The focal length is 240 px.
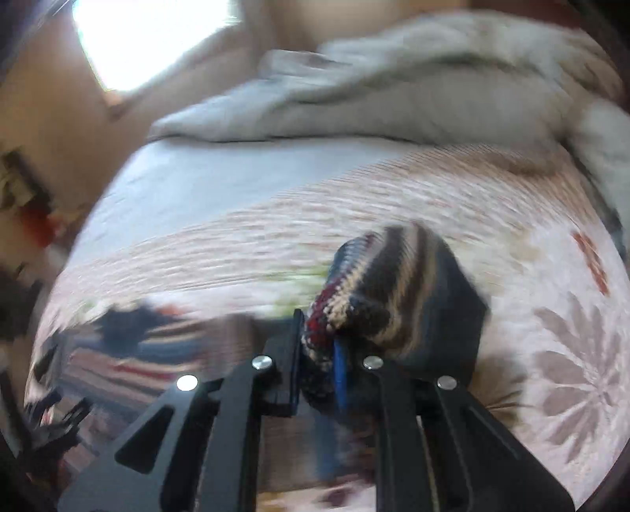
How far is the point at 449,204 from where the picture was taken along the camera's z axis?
0.818 ft

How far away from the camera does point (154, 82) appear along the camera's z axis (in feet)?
3.905

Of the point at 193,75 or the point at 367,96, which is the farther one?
the point at 193,75

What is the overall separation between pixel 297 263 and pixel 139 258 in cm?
38.6

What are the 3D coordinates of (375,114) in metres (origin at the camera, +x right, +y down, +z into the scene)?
(0.109, -0.274, 0.388)

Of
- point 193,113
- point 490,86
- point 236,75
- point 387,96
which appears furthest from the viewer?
point 236,75

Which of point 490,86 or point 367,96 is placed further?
point 367,96

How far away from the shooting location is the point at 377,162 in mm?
339

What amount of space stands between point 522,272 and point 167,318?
1.379 ft

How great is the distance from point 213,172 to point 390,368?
617 mm

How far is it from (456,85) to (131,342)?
2.015ft

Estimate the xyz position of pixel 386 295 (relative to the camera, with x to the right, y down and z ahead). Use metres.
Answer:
(0.033, 0.017, 0.113)

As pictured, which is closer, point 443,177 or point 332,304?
point 332,304

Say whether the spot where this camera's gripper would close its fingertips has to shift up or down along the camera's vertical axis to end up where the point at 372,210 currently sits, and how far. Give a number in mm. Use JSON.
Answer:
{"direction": "up", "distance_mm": 95}

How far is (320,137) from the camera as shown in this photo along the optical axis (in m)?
0.478

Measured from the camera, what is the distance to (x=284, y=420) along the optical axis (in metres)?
0.168

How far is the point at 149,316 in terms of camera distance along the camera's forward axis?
27.8 cm

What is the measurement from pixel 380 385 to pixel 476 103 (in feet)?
1.270

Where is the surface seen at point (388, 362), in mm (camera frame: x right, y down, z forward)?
(26, 37, 80)

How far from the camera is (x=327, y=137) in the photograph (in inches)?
18.28

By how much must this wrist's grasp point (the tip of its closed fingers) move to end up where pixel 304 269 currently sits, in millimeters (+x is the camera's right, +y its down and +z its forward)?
(-15, -26, 132)

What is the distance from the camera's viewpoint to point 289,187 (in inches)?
14.86

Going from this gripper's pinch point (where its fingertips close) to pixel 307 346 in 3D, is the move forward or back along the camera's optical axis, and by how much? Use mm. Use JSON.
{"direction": "back", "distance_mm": 27}

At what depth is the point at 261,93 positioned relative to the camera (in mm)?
556

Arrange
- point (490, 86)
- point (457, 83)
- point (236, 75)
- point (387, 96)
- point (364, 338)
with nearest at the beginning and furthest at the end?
point (364, 338) → point (490, 86) → point (457, 83) → point (387, 96) → point (236, 75)

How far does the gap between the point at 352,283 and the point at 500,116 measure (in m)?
0.348

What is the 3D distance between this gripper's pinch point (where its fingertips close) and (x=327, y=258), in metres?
0.136
